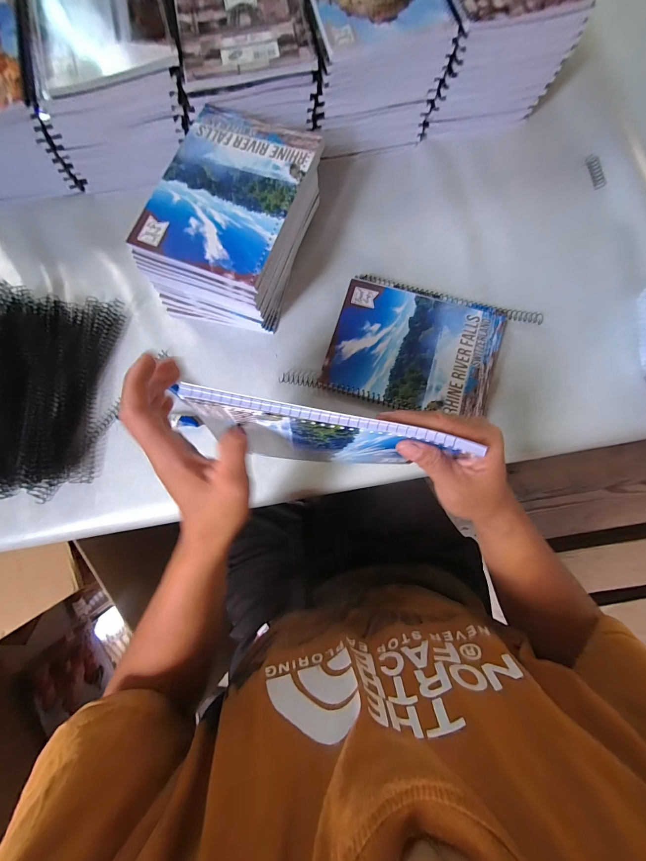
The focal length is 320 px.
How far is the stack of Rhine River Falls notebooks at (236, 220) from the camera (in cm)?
38.9
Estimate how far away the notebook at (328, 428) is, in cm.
26.5
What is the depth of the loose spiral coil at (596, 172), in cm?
44.2
